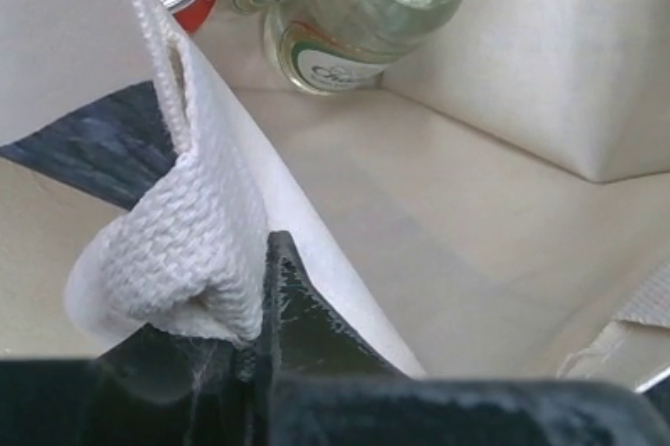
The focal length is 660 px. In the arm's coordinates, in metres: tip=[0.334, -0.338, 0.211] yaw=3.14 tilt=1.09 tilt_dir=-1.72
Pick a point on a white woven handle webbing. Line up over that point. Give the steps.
White woven handle webbing: at (180, 266)
Going straight down, the gripper lands at: (172, 272)
Offset right in the image ≈ -0.024 m
Offset up in the image ≈ -0.007 m
Image right, in the arm's axes = (cos(yaw), sin(yaw)) = (cos(3.14), sin(3.14)) = (-1.000, 0.002)
Image up, in the arm's axes = (-sin(yaw), cos(yaw)) = (-0.002, -1.000)
Move = offset right × image right + offset up × image up = -0.024 × (-1.000, 0.002) + (-0.007) × (-0.002, -1.000) = (0.024, 0.007) m
New position = tip + move = (0.334, -0.338) + (0.024, 0.007) = (0.358, -0.331) m
Distance to move = √(0.024² + 0.007²) = 0.025 m
Lined up to begin with (within 0.02 m)? 0.025 ≥ 0.02, so no
